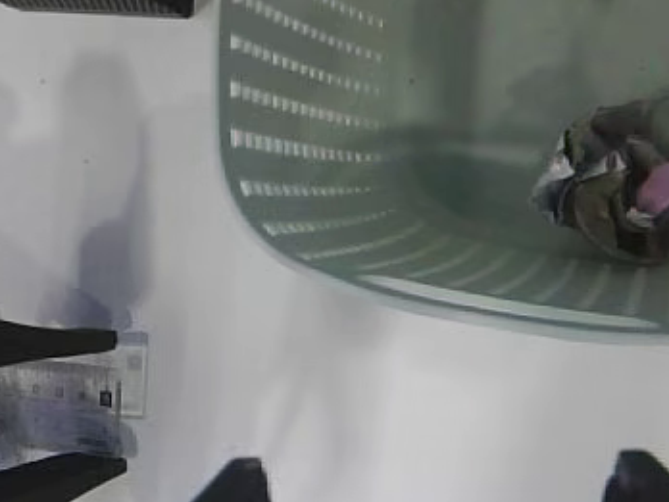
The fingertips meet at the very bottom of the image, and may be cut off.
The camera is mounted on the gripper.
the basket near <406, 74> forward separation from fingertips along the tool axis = 0.20 metres
